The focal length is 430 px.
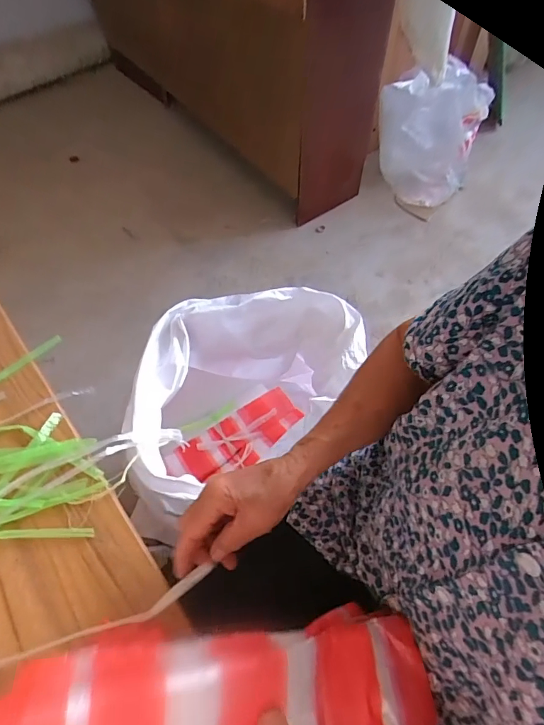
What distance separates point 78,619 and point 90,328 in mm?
795

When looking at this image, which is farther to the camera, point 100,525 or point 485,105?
point 485,105

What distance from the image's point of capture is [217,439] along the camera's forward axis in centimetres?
83.4

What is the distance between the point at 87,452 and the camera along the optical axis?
0.463 m

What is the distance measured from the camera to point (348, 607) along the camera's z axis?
366mm

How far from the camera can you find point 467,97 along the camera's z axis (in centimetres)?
97.0

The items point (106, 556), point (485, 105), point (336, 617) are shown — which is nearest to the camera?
point (336, 617)

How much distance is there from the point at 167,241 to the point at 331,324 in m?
0.668

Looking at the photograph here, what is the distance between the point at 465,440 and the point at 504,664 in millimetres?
138

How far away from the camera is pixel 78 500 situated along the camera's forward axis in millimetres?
439

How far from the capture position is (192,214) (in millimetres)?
1200

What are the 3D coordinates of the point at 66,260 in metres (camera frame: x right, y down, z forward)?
(-0.556, -0.275, 1.157)

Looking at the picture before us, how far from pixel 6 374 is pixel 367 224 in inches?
37.18

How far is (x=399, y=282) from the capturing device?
1095 millimetres

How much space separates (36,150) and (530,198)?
4.834 feet

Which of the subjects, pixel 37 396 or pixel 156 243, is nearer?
pixel 37 396

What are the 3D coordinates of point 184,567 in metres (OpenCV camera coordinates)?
(-0.075, 0.175, 0.365)

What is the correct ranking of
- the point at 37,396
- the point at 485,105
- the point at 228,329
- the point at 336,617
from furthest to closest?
1. the point at 485,105
2. the point at 228,329
3. the point at 37,396
4. the point at 336,617

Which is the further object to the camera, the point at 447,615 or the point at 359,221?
the point at 359,221

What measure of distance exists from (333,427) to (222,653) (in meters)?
0.203

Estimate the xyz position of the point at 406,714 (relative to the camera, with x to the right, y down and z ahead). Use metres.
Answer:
(0.101, 0.263, 0.321)

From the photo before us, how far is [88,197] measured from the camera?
4.020 ft

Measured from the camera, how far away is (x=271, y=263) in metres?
1.120
